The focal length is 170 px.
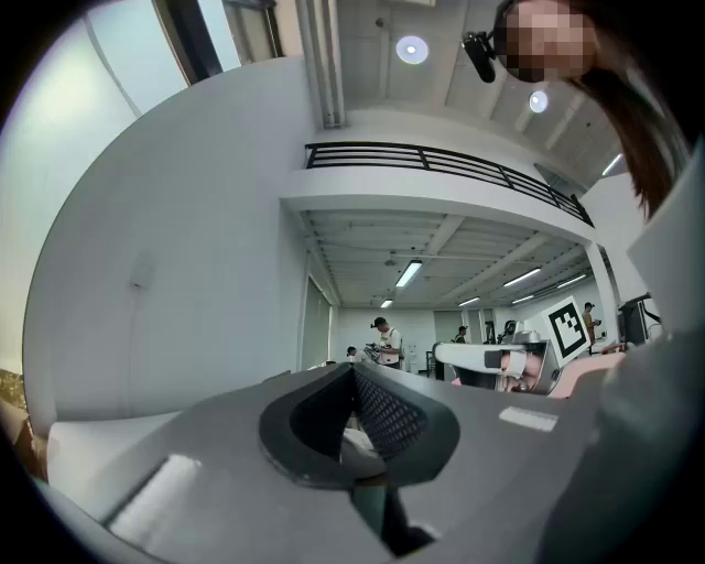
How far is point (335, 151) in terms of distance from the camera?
6.668 feet

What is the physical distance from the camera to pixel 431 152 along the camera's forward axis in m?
1.988

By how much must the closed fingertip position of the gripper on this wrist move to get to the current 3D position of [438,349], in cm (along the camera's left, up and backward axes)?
(-9.2, -2.5, -5.7)

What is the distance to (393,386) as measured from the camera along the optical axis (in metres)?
0.073

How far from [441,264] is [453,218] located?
1.691 metres

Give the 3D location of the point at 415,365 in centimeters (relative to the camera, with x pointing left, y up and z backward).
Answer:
(-204.0, -265.8, -466.4)

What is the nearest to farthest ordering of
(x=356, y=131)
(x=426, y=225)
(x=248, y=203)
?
(x=248, y=203) < (x=426, y=225) < (x=356, y=131)

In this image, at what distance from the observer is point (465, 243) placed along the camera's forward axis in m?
2.509

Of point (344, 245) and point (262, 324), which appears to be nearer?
point (262, 324)

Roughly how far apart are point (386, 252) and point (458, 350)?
9.732 feet

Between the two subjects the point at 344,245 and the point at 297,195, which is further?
the point at 344,245

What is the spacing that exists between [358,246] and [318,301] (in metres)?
2.059

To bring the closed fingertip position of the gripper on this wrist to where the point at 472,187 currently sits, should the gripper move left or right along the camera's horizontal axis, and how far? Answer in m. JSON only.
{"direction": "right", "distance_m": 1.372}

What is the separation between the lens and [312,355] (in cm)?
351.4

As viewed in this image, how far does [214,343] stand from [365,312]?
474.2cm

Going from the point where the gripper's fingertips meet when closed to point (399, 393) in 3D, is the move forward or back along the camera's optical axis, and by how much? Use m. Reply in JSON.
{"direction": "back", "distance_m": 0.046}

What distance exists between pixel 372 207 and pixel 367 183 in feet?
0.826

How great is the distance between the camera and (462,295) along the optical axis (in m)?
4.770

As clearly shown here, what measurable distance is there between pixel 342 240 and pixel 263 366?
2.113 meters

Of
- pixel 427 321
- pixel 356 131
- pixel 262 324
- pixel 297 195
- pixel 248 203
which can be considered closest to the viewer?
pixel 248 203

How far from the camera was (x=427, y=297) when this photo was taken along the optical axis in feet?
16.707

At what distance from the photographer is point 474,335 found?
4.504 m

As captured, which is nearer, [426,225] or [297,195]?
[297,195]

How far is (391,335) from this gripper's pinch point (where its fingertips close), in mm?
2898

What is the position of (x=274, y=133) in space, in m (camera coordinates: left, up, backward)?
(0.724, 1.405, -1.189)

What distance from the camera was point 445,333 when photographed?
483.8 cm

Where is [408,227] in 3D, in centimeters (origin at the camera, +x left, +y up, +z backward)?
(-84.3, 78.1, -229.7)
